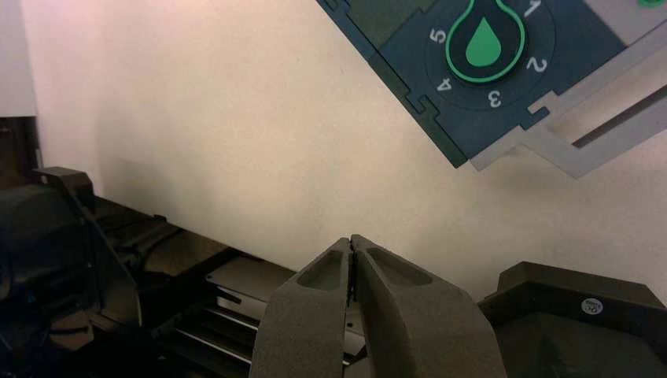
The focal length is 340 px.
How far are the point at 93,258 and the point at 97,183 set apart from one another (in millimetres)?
203

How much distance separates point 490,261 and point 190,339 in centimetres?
38.8

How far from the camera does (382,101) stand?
0.329 m

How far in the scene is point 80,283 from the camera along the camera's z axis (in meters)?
0.443

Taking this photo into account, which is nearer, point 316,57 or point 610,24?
point 610,24

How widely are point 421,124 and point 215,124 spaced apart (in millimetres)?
294

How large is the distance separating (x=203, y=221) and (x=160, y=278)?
0.315ft

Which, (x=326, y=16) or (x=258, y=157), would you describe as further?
(x=258, y=157)

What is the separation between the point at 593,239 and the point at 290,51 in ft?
1.100

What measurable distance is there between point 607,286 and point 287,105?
31.9 cm

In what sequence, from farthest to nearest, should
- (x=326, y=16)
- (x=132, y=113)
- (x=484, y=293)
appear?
(x=132, y=113) > (x=326, y=16) > (x=484, y=293)

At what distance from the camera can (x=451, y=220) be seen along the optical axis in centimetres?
32.6

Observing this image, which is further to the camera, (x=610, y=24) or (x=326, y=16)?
(x=326, y=16)

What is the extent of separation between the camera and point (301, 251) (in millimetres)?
417

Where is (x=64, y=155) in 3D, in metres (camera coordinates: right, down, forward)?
(-0.487, -0.057, 0.605)

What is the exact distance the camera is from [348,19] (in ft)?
0.793

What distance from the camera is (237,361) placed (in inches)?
15.94

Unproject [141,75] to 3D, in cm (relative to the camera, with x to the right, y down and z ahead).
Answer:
(-26.8, -15.8, 47.0)

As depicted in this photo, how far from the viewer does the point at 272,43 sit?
36.8 centimetres

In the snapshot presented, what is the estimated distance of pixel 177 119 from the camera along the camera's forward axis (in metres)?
0.458

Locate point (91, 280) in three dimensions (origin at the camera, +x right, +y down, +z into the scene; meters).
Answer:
(-0.321, 0.126, 0.443)

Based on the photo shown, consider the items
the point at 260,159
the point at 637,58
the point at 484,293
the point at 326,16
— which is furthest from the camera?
the point at 260,159

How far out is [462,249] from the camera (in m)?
0.328
